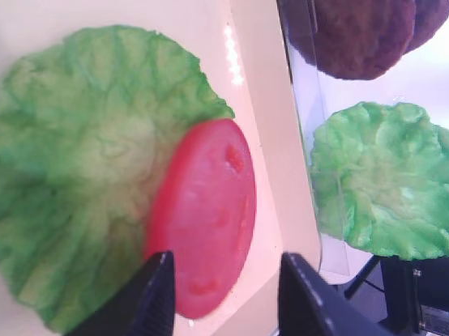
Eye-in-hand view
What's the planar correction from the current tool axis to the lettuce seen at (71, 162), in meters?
Left by 0.054 meters / up by 0.024 meters.
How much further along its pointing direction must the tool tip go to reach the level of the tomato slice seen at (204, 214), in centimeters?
3.8 centimeters.
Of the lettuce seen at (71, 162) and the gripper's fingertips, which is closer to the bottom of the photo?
The gripper's fingertips.
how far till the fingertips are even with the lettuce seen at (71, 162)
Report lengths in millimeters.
30 millimeters.
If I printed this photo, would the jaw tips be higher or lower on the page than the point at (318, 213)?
Lower.
